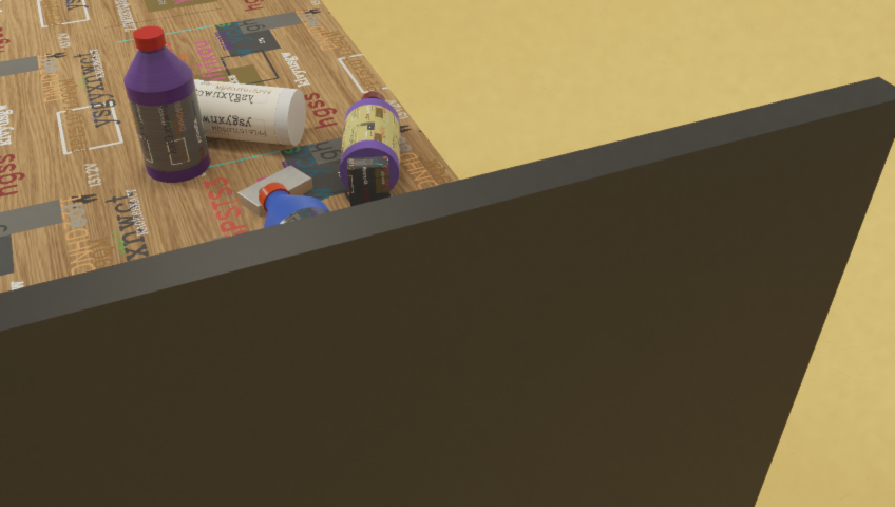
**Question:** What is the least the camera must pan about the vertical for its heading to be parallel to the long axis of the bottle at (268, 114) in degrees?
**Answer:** Approx. 80°

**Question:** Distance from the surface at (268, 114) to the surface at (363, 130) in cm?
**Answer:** Approx. 12 cm

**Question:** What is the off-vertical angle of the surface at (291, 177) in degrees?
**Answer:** Approx. 90°

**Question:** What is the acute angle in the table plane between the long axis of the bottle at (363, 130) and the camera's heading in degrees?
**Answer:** Approx. 2°

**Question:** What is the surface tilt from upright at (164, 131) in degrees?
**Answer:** Approx. 0°

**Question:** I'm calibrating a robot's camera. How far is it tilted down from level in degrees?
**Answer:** Approx. 39°

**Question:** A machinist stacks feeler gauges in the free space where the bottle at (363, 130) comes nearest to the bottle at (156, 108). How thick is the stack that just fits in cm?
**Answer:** Approx. 15 cm

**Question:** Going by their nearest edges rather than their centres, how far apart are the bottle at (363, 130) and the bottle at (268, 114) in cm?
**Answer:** Approx. 6 cm

